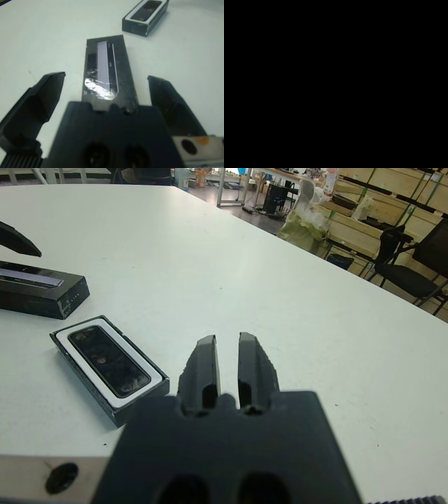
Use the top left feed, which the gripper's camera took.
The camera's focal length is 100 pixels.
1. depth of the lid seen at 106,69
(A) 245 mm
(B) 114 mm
(B) 114 mm
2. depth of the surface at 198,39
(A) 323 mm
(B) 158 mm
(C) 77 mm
(B) 158 mm
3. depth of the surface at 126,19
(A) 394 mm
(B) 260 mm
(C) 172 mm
(C) 172 mm
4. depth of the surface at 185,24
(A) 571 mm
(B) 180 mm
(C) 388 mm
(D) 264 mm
(B) 180 mm
